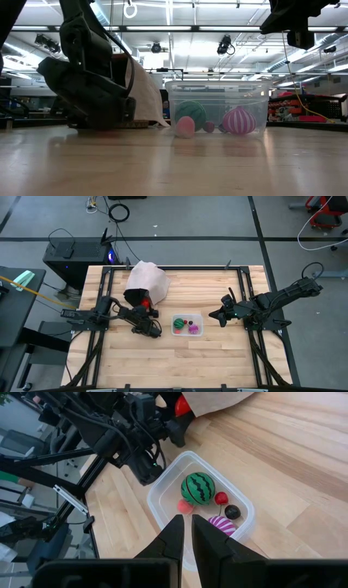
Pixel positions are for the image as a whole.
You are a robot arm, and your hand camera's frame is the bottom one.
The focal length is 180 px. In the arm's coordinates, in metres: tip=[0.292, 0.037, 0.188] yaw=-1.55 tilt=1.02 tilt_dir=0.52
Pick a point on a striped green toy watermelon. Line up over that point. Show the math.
Striped green toy watermelon: at (197, 488)
Spot straight below the gripper: (269, 557)
Error right in the image ~ -0.072 m
Error up in the image ~ 0.107 m
Image right, in the arm's axes = (cos(yaw), sin(yaw)) = (cos(-1.55), sin(-1.55)) = (0.021, -1.000)
Image up, in the arm's axes = (-sin(yaw), cos(yaw)) = (1.000, 0.021)
Move = error right * image right + error up * image up = -0.072 * (0.021, -1.000) + 0.107 * (1.000, 0.021) = (0.105, 0.074) m
Target = tip + move = (0.292, 0.037) + (0.105, 0.074) = (0.397, 0.111) m
Length of the move = sqrt(0.105**2 + 0.074**2) = 0.128 m
Lined up before moving (within 0.02 m)? 0.128 >= 0.02, so no
